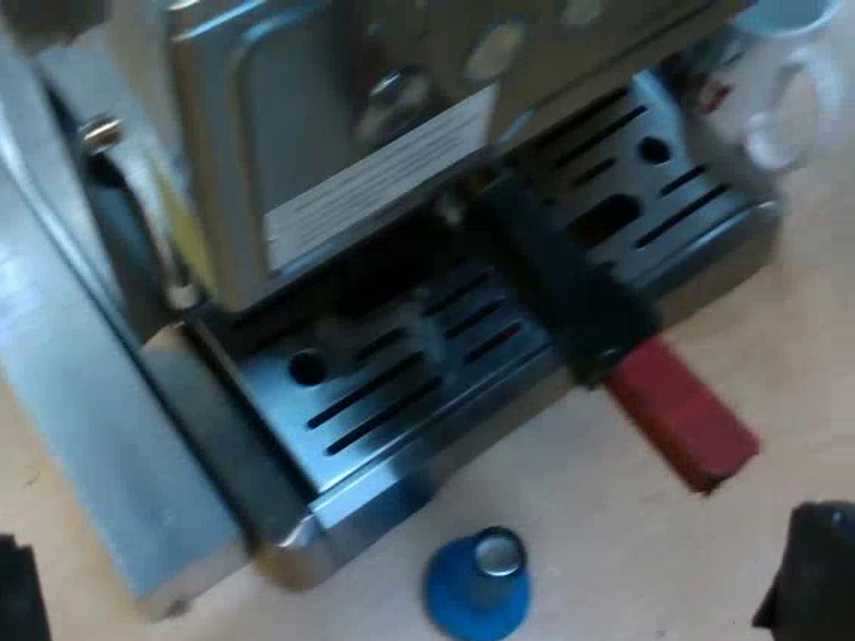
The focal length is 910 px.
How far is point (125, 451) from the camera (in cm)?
41.4
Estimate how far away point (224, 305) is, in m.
0.242
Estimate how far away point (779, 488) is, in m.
0.469
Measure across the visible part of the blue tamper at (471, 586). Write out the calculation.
Real span ≈ 5.0 cm
Opposite edges: (422, 586), (529, 586)
Span in the image = 529 - 422 = 107 px
